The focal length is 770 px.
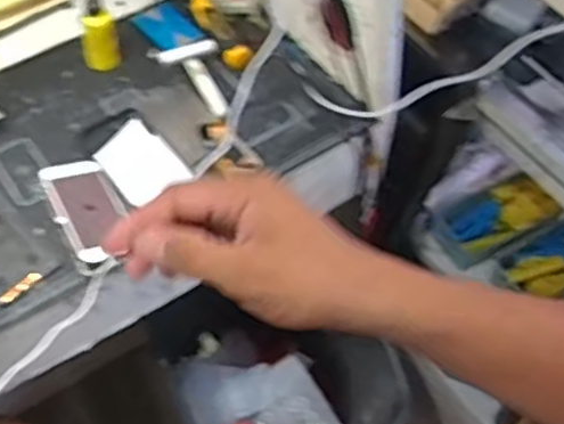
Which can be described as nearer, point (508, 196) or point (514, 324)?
point (514, 324)

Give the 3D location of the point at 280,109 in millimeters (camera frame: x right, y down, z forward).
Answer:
(-2, -124, 930)

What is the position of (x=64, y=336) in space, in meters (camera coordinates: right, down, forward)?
(-0.243, 0.139, 0.848)

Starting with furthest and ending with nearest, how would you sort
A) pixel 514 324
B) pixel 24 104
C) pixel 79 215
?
pixel 24 104, pixel 79 215, pixel 514 324

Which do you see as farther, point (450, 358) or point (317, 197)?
point (317, 197)

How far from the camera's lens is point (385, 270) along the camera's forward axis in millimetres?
416

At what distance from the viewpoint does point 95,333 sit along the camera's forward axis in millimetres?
861

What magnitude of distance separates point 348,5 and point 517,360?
20.92 inches

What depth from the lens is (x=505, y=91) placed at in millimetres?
1578

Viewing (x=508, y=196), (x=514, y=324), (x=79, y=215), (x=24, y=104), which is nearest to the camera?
(x=514, y=324)

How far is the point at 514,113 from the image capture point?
1586 mm

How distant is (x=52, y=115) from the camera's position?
2.947 ft

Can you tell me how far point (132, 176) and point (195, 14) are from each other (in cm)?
26.0

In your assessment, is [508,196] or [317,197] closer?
[317,197]

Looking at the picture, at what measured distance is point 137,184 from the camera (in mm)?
846

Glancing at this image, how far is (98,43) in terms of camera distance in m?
0.93

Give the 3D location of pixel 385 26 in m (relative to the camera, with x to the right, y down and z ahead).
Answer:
(0.110, -0.198, 0.827)

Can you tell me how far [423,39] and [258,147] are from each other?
1.623 feet

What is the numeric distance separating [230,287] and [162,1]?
709 millimetres

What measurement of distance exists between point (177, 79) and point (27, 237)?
0.28m

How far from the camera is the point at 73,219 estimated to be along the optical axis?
80.7cm

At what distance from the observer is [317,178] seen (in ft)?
3.11

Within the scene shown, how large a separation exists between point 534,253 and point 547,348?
38.81 inches
